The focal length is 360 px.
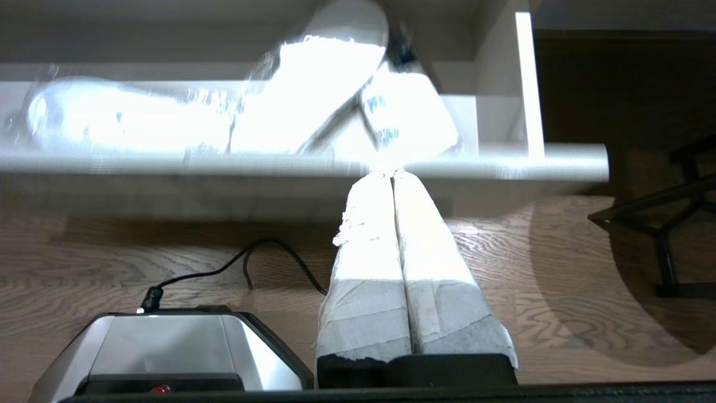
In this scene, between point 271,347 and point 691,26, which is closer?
point 271,347

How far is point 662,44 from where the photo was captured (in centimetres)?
95.8

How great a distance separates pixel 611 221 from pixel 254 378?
860mm

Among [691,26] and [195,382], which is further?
[691,26]

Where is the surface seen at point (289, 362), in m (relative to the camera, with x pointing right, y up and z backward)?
(-0.117, -0.270, -0.604)

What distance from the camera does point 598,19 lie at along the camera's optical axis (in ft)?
2.90

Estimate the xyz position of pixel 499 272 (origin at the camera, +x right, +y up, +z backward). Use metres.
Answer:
(0.325, -0.163, -0.824)

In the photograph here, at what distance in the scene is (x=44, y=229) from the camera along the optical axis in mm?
876

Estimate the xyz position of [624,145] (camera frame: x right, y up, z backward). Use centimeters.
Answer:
(67.7, 14.5, -89.9)

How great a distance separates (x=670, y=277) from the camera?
0.81 meters

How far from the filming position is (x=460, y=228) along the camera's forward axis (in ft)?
2.82

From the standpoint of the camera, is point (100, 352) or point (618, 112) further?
point (618, 112)

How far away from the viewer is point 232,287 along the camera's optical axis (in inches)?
32.85

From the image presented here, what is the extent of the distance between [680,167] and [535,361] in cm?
61.9

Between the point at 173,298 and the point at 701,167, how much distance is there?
1.32m

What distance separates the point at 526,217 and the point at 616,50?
55.4 centimetres

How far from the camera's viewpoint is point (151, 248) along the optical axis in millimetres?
861

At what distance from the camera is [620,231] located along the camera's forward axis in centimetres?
85.0

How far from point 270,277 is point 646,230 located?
891mm

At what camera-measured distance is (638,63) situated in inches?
37.67

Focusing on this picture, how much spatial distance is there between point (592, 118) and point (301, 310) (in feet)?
2.88
